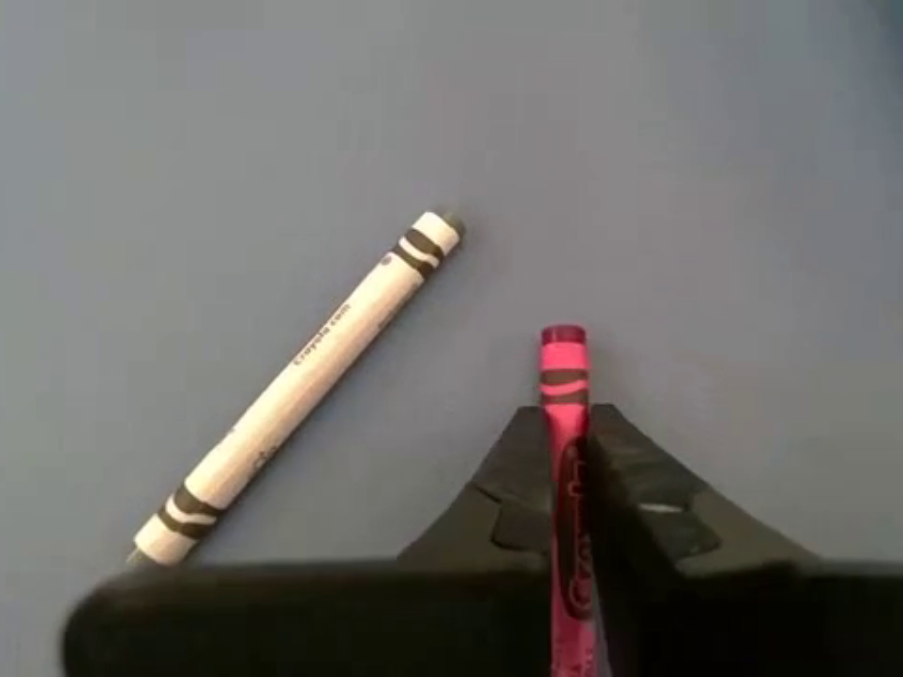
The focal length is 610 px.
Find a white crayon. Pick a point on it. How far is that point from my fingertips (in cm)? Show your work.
Where the fingertips would meet: at (573, 440), depth ~ 10.9 cm
White crayon: at (181, 525), depth ~ 10.2 cm
Forward = object depth - fingertip depth = 10.2 - 10.9 = -0.7 cm
Right of the fingertips ~ -6.7 cm
Down from the fingertips ~ 1.3 cm
Straight-line distance = sqrt(forward**2 + right**2 + down**2) = sqrt((-0.7)**2 + (-6.7)**2 + 1.3**2) = 6.9 cm
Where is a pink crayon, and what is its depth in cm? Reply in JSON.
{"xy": [565, 350], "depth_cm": 10.6}
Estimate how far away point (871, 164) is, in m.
0.13
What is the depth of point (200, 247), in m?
0.13
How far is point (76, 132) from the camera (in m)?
0.14
